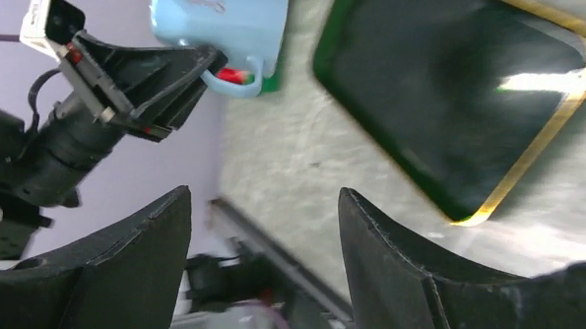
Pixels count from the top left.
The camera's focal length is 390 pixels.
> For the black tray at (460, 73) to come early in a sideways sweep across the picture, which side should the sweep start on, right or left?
right
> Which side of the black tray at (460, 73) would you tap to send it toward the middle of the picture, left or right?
right
